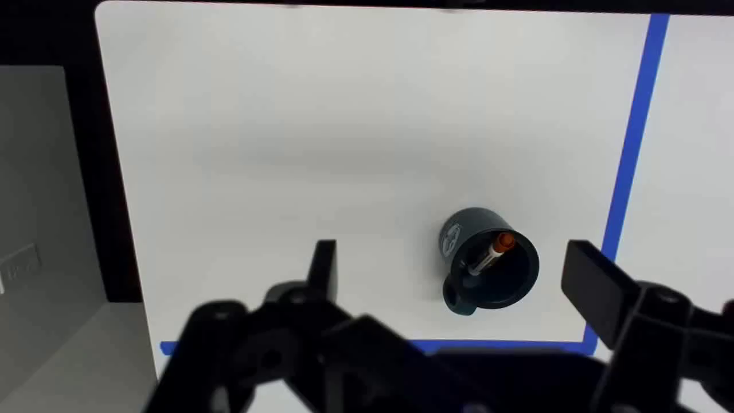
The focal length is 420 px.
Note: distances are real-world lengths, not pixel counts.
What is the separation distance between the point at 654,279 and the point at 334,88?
52.1cm

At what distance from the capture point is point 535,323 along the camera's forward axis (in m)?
0.619

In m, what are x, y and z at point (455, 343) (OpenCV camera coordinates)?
(0.128, 0.201, 0.626)

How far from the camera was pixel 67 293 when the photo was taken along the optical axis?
3.891ft

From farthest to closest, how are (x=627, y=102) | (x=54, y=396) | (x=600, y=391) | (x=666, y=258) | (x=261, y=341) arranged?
1. (x=54, y=396)
2. (x=666, y=258)
3. (x=627, y=102)
4. (x=261, y=341)
5. (x=600, y=391)

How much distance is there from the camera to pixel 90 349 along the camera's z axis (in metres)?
1.124

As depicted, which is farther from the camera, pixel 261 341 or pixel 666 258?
pixel 666 258

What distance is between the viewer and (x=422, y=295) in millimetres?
597

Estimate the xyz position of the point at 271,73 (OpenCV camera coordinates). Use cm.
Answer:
(-11.5, -15.9, 49.4)

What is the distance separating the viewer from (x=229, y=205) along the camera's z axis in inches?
21.47

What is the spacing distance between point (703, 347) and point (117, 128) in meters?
0.573

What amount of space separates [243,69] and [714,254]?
2.235ft

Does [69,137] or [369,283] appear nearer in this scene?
[369,283]

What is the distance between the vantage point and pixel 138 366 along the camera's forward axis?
1.082 metres

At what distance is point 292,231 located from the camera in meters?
0.561

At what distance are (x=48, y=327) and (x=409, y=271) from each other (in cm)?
103.8

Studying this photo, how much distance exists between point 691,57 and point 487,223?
1.051ft

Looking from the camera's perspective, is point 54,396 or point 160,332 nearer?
point 160,332

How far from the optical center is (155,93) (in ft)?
1.629

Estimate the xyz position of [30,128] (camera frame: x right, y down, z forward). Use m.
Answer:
(-0.872, -0.207, 1.085)

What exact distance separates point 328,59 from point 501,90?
0.693 feet

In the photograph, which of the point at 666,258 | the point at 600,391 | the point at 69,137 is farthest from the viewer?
the point at 69,137

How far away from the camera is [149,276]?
0.573 metres
